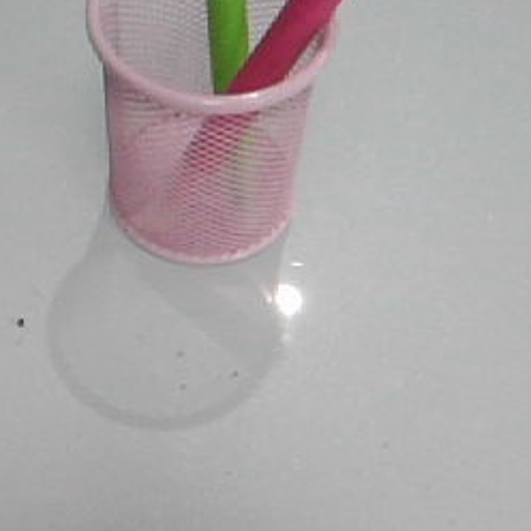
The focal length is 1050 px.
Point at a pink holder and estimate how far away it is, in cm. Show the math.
Position in the image: (200, 159)
Edge pixels: (104, 76), (302, 125)
Apparent size = √((302 - 104)² + (125 - 76)²) = 204 px
Actual size ≈ 7.4 cm
Depth = focal length × actual size / apparent size = 1050 × 7.4 / 204 = 38.1 cm
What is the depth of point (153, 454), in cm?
39.8
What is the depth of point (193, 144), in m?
0.376
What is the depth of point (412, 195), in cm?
46.3
